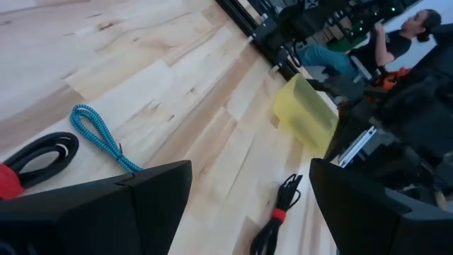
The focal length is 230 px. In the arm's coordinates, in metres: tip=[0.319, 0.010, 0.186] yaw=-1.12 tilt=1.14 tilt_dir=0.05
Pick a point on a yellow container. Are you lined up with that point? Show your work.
Yellow container: pixel (304, 113)
Where the gripper would land, going straight down: (113, 236)
Gap right in the image ≈ 0.309 m
Gap up in the image ≈ 0.286 m
Image right, in the arm's axes = (cos(yaw), sin(yaw)) = (cos(-1.12), sin(-1.12)) = (0.436, -0.900)
Image up, in the arm's axes = (-sin(yaw), cos(yaw)) = (0.900, 0.436)
Move = gap right * image right + gap up * image up = 0.309 * (0.436, -0.900) + 0.286 * (0.900, 0.436) = (0.392, -0.153) m
Goal = tip + move = (0.319, 0.010) + (0.392, -0.153) = (0.711, -0.143) m
Length of the move = sqrt(0.392^2 + (-0.153)^2) = 0.421 m
Lined up (within 0.02 m)? 0.421 >= 0.02, so no
